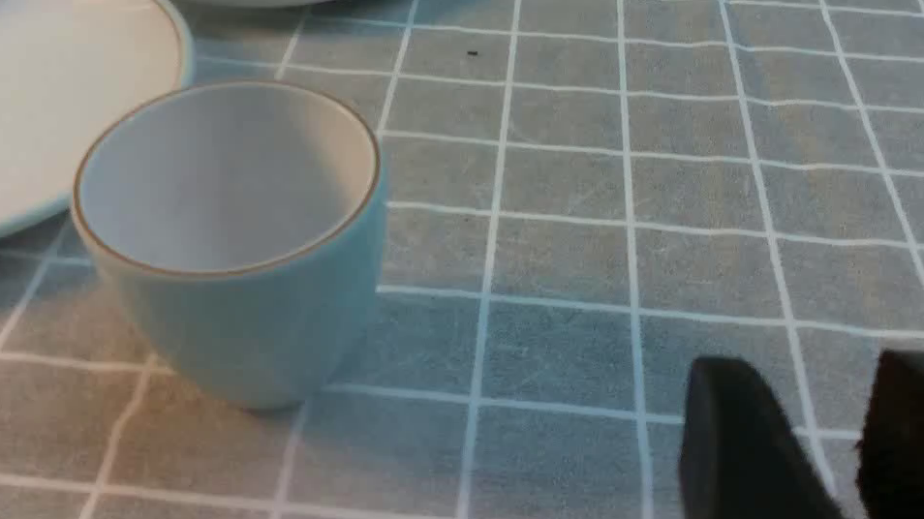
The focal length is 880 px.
**Is the cup at (x=258, y=294)'s width under 13 cm? (yes/no)**
yes

**Of the two, the cup at (x=258, y=294) and the plate at (x=16, y=47), which one is farther back?**
the plate

